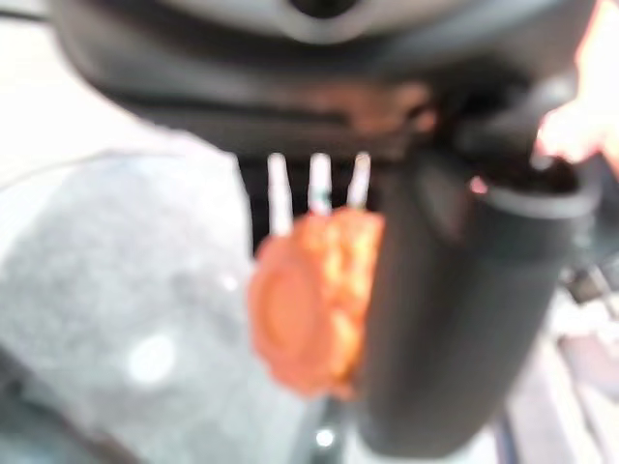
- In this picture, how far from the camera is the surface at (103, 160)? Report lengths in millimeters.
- It's 650 mm away.
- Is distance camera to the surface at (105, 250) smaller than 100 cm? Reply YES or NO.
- YES
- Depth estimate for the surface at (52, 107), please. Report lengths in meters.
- Close to 0.634 m.
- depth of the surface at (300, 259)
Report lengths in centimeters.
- 12.4 cm from the camera.
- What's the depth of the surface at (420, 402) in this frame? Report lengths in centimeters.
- The depth is 7.0 cm.
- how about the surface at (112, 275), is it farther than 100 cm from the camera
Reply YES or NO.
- NO
